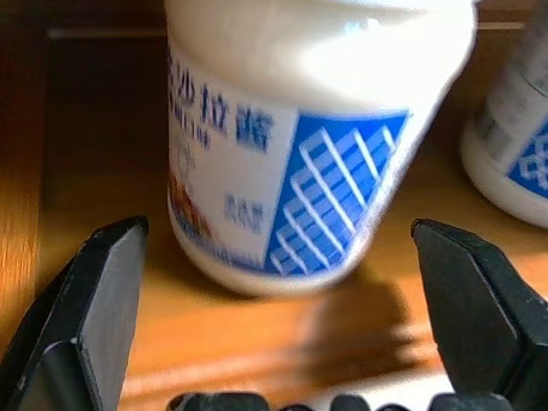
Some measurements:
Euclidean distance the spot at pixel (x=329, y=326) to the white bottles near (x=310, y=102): 2.6 inches
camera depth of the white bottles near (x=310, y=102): 3.2 inches
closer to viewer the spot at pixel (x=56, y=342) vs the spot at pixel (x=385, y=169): the spot at pixel (x=56, y=342)
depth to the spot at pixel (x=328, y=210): 4.0 inches
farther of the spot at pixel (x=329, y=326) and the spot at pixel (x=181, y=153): the spot at pixel (x=329, y=326)
